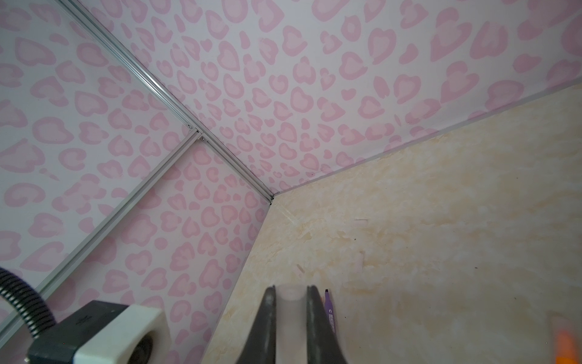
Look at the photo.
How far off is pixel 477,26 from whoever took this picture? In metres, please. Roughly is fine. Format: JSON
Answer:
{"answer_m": 0.37}
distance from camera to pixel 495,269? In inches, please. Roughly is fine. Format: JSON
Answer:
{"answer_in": 11}
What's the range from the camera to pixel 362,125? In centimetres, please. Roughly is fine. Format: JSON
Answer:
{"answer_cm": 58}
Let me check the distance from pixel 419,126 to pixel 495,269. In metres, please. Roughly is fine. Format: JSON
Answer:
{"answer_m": 0.36}
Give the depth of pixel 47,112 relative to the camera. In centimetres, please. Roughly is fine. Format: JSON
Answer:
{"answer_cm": 53}
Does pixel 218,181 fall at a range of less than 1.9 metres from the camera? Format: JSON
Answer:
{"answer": true}
